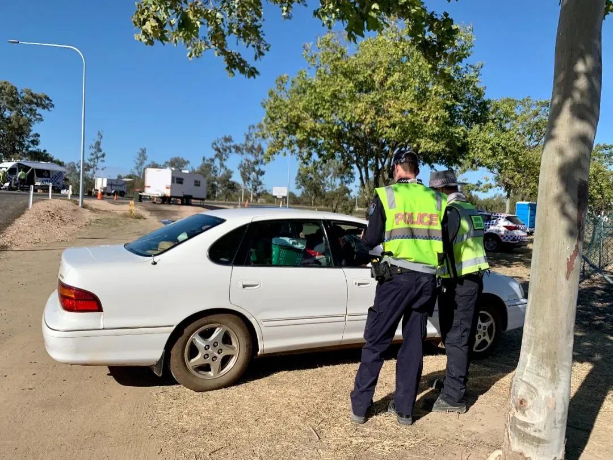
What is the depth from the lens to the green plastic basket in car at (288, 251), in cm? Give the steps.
Edges: (271, 248), (304, 248)
Real span parallel to the image plane ≈ 29.3 cm
Span in pixels = 304 − 271 = 33 px
Focal length ≈ 470 px
Depth = focal length × real span ÷ span in pixels = 470 × 29.3 ÷ 33 = 417.3 cm
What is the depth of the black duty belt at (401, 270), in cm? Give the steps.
Edges: (390, 266), (415, 272)
Real span parallel to the image plane ≈ 17.3 cm
Span in pixels = √((415 − 390)² + (272 − 266)²) = 26 px
Depth = focal length × real span ÷ span in pixels = 470 × 17.3 ÷ 26 = 312.7 cm
